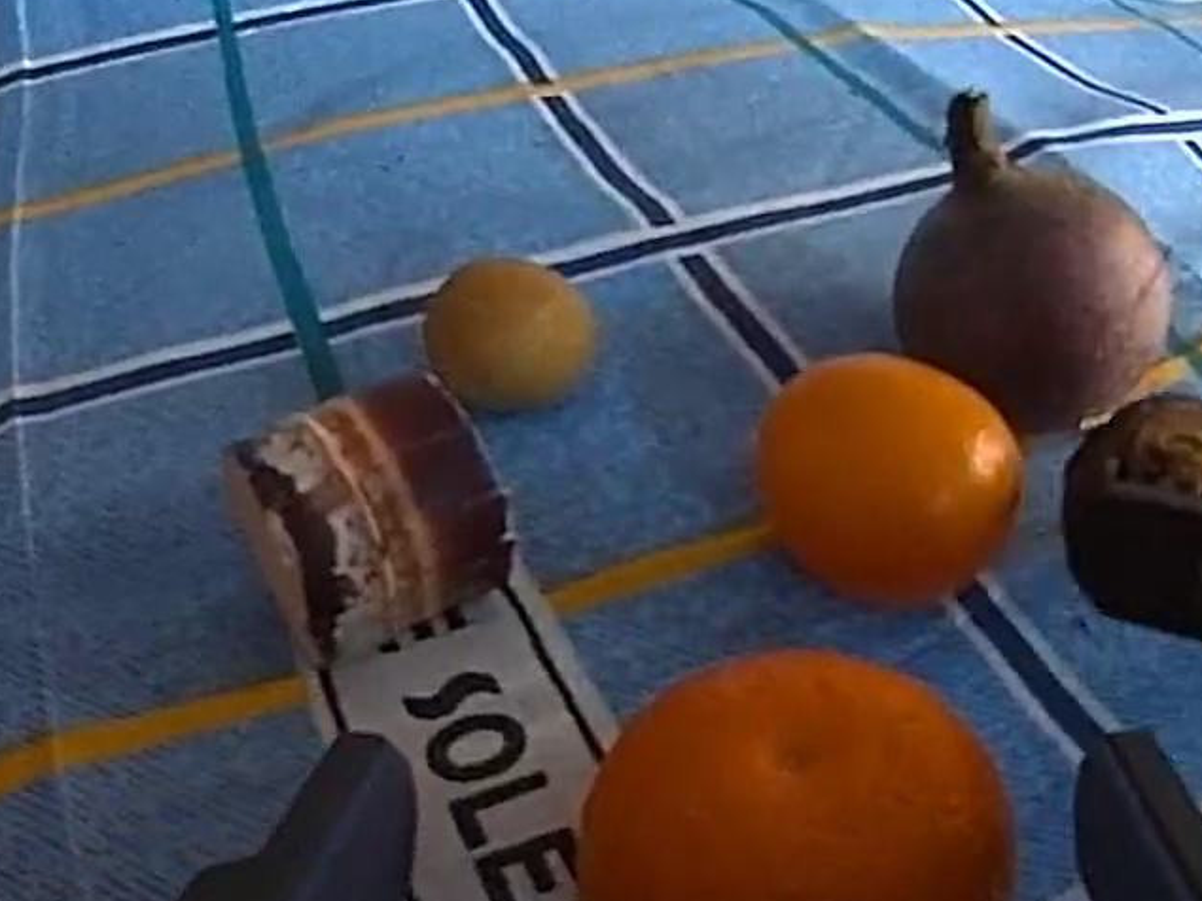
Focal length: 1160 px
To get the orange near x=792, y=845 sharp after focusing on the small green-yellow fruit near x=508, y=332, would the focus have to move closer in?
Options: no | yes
yes
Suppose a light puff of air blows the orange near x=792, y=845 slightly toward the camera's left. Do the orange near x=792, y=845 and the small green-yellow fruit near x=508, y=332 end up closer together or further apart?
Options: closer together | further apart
closer together
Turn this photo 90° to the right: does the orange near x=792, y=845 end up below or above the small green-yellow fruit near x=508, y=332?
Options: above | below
below
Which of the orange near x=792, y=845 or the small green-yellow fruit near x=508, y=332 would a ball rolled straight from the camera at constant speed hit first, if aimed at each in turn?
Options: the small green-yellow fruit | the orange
the orange
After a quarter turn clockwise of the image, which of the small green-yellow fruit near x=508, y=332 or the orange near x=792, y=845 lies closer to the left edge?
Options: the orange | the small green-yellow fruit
the orange
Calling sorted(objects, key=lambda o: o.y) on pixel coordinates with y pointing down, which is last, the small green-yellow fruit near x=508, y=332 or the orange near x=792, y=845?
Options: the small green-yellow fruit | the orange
the orange
